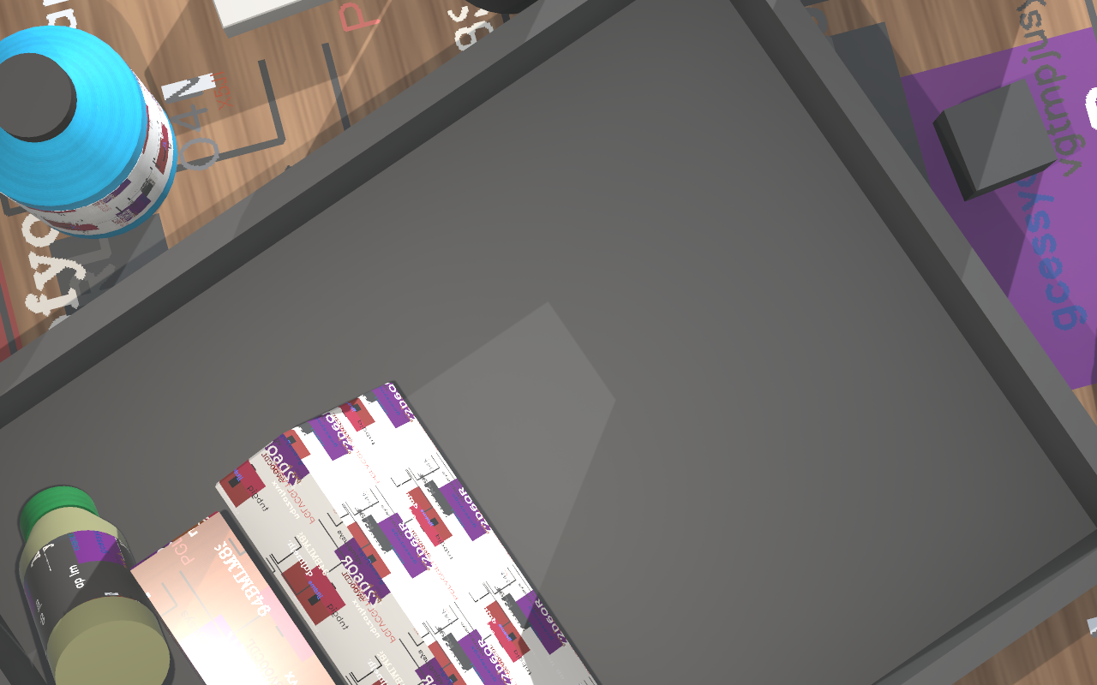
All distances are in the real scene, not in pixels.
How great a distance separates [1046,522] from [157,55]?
40.2 cm

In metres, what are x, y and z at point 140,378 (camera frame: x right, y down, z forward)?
(-0.163, 0.015, 1.212)

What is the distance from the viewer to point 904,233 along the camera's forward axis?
119.0 centimetres

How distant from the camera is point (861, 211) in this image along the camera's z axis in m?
1.218

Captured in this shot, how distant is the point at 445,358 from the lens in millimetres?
1213

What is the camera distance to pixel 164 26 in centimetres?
122.6

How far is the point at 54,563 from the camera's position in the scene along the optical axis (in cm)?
112.0

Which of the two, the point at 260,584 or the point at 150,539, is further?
the point at 150,539

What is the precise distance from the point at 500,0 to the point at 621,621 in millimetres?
250

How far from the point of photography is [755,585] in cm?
120.6

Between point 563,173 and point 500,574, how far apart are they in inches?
6.52

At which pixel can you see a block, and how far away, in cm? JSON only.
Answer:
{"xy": [994, 139], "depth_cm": 118.8}

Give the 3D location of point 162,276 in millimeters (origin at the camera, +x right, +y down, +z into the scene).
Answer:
(-145, -25, 1143)

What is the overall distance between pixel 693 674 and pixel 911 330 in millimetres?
162

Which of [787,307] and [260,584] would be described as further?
[787,307]

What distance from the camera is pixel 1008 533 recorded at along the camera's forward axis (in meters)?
1.207

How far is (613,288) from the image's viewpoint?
3.986ft

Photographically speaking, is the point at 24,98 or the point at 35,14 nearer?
the point at 24,98
